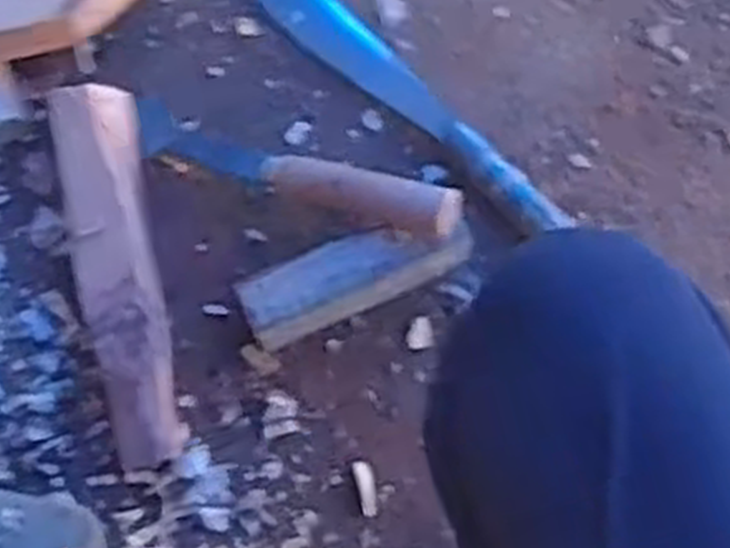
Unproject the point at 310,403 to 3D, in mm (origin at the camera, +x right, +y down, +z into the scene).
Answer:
(-37, 88, 836)

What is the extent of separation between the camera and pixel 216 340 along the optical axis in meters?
0.843

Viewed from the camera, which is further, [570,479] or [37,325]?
[37,325]

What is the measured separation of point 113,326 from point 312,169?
169 mm

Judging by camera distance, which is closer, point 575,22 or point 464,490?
point 464,490

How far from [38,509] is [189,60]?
15.03 inches

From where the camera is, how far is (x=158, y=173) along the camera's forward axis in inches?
34.03

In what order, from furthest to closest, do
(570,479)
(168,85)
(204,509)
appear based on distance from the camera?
(168,85) → (204,509) → (570,479)

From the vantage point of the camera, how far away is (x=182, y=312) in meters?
0.840

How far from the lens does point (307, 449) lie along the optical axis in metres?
0.825

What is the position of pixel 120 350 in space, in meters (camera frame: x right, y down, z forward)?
(-0.161, 0.050, 0.805)

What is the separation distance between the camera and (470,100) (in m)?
0.898

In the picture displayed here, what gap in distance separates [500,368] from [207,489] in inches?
12.33

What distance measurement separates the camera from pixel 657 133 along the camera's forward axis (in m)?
0.898

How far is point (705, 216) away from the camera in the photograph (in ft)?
2.873

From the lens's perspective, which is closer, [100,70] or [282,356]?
[282,356]

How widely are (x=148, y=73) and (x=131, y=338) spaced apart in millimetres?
227

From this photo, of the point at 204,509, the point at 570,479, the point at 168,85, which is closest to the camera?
the point at 570,479

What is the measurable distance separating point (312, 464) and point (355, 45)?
310mm

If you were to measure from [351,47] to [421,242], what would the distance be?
17.2 centimetres

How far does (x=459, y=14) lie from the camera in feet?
3.010

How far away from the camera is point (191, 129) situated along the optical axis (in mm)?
894

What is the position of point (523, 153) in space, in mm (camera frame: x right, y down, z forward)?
(118, -89, 888)
